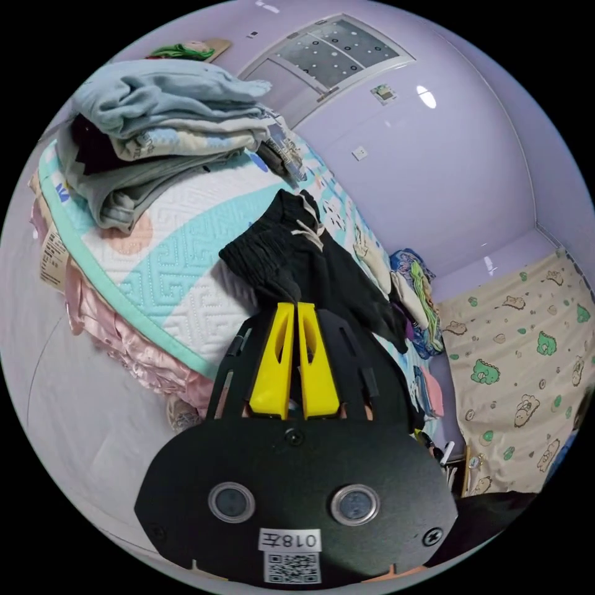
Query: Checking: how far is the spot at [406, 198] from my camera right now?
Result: I'd estimate 149.4 cm.
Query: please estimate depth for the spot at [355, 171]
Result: The depth is 145.6 cm.
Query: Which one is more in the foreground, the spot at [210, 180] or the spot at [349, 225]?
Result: The spot at [210, 180] is in front.
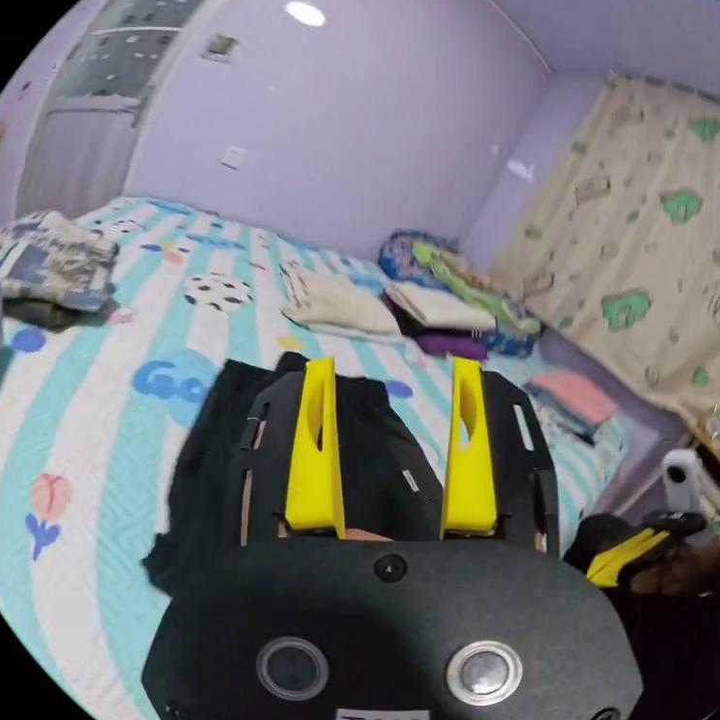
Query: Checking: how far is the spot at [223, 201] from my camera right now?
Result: I'd estimate 140.5 cm.
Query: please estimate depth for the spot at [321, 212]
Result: The depth is 167.0 cm.
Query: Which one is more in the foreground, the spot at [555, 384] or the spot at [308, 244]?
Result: The spot at [555, 384] is in front.
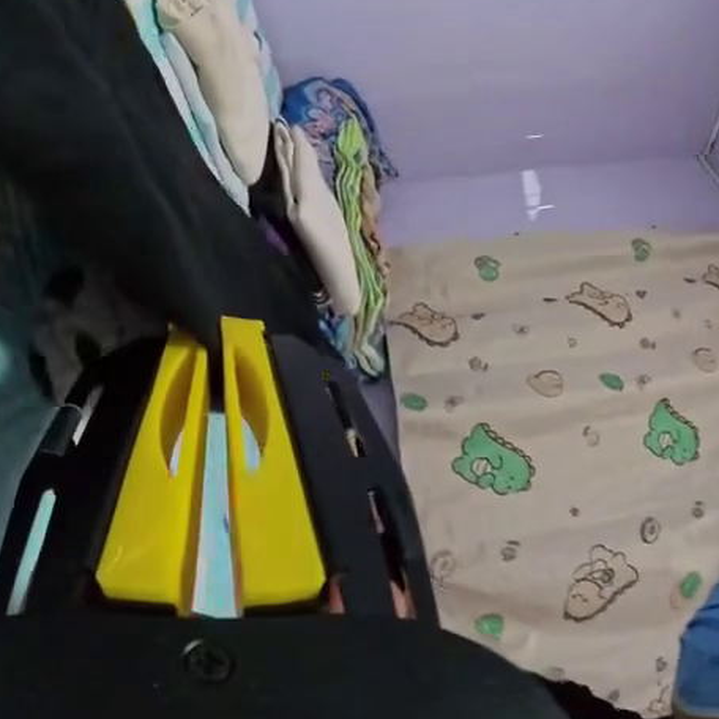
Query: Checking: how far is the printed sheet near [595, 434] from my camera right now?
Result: I'd estimate 161.4 cm.
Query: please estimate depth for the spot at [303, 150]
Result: The depth is 96.7 cm.
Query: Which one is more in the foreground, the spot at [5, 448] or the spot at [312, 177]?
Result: The spot at [5, 448] is in front.
